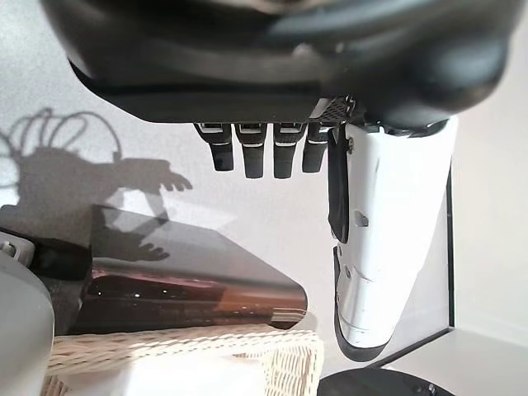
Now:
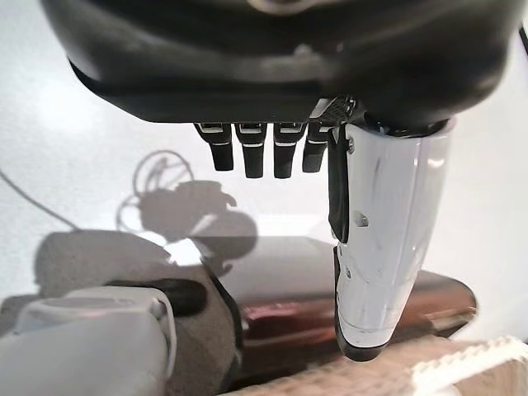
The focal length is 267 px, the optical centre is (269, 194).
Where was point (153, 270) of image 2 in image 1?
[45, 227]
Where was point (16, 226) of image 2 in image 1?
out of view
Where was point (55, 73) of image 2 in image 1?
out of view
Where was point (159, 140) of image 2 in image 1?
[89, 102]
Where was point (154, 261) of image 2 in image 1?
[49, 219]
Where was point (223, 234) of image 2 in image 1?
[132, 210]
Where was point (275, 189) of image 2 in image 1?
[197, 181]
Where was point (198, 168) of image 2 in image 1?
[123, 140]
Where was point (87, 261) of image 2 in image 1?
out of view
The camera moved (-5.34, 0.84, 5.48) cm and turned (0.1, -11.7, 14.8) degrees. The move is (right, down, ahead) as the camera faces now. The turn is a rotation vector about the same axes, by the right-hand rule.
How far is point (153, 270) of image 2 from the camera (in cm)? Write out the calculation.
Match in image 1: (45, 227)
Lens distortion: small
With the camera's turn undone = (45, 227) rotated by (-0.1, 11.7, -14.8) degrees = (138, 266)
Shift in x = 138 − 153 = -15 px
Pixels from centre = 138 − 269 = -131 px
Depth = (focal length × move right − pixels from centre × move ahead) ÷ shift = (267 × (-5.34) − (-131) × 5.48) ÷ (-15) = (-1425.78 − (-717.88)) ÷ (-15) = -707.9 ÷ (-15) = 47.2 cm
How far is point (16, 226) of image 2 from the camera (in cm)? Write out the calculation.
Match in image 1: out of view, so can't triangulate
Depth by eye ≈ 41.1 cm
